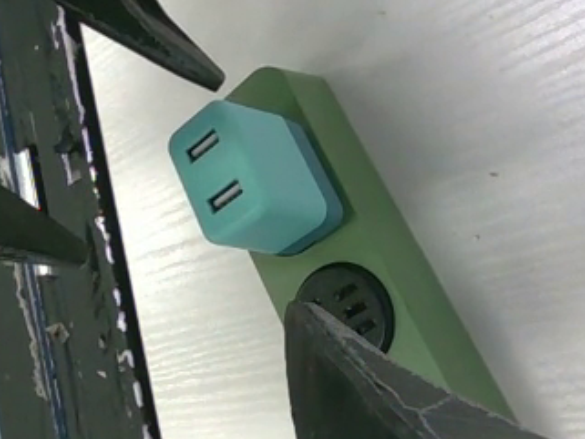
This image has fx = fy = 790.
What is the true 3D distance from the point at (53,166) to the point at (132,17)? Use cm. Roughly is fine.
20 centimeters

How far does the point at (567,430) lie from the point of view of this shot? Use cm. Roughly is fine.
25 centimeters

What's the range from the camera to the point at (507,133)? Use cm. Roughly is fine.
26 centimeters

